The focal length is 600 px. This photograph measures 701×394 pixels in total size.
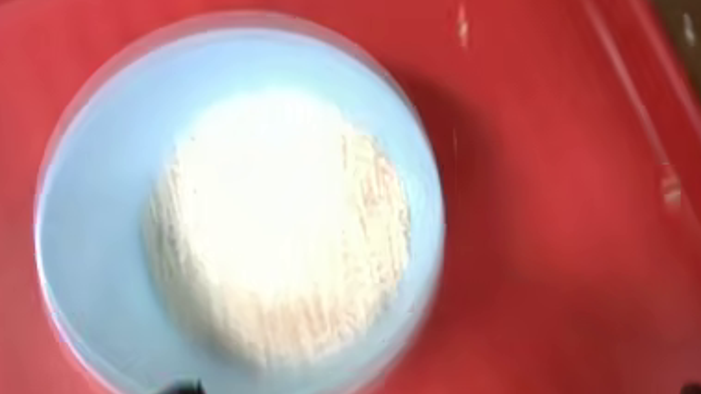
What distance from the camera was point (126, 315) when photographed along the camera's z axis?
198 millimetres

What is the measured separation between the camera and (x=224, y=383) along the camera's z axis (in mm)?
212

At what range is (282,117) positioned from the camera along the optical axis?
0.228m

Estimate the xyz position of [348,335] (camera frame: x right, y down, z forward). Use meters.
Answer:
(0.000, 0.049, 0.216)

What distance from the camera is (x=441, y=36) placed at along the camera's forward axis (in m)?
0.230

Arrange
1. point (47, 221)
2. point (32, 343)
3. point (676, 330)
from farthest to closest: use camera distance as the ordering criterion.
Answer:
1. point (32, 343)
2. point (676, 330)
3. point (47, 221)

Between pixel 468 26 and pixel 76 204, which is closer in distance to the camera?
pixel 76 204

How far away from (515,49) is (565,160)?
0.047 meters

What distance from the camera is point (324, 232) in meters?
0.223

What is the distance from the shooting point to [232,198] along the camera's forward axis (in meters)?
0.228

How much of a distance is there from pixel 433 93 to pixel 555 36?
0.175 feet

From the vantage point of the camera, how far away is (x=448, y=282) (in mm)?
217

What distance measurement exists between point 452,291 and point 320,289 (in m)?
0.047

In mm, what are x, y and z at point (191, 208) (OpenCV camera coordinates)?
(-56, 4, 229)

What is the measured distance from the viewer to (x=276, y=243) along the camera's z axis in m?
0.224

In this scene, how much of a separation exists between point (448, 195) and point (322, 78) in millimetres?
62

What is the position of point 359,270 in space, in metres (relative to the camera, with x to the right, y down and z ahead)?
(0.004, 0.027, 0.219)

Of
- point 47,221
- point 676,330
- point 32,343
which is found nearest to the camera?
point 47,221

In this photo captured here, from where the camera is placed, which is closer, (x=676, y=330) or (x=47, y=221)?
(x=47, y=221)

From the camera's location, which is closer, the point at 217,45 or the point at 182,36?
the point at 217,45

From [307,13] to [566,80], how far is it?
0.103 metres

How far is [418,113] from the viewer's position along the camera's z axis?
22.7 centimetres

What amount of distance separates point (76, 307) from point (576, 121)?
17.8 centimetres
